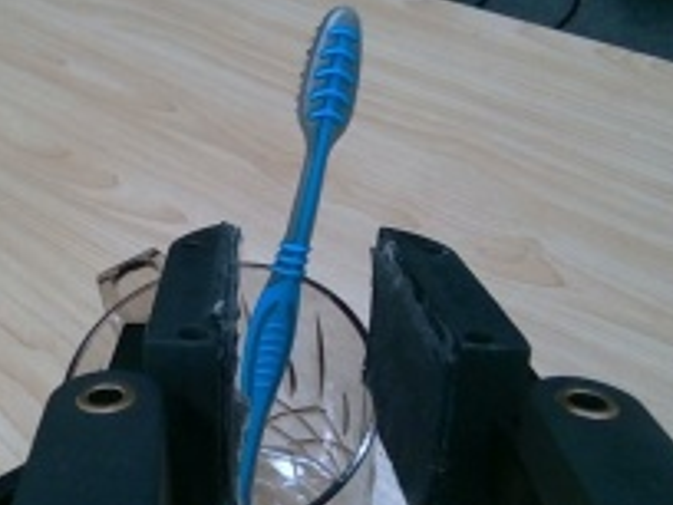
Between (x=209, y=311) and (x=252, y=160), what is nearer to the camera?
(x=209, y=311)

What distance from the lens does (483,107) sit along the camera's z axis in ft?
1.30

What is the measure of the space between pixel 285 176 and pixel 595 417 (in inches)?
12.01

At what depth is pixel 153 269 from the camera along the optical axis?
216mm

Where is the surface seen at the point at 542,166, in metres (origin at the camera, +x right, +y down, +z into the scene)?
(0.098, -0.042, 0.364)

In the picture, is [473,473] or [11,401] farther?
[11,401]

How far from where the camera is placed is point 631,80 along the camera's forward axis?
407 millimetres

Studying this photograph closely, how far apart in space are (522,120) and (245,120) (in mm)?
147

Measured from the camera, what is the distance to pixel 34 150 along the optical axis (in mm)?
392

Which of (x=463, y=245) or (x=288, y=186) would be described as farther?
(x=288, y=186)

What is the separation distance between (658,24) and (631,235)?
4.701 ft

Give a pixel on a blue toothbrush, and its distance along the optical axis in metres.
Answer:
(308, 179), 0.172 metres

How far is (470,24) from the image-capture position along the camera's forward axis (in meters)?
0.45

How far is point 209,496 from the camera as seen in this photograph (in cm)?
7.9

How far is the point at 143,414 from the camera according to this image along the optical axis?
6.7cm

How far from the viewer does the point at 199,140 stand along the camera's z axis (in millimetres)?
390

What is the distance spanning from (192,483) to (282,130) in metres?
0.33

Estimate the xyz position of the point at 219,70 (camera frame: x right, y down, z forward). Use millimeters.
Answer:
(-72, -111, 434)
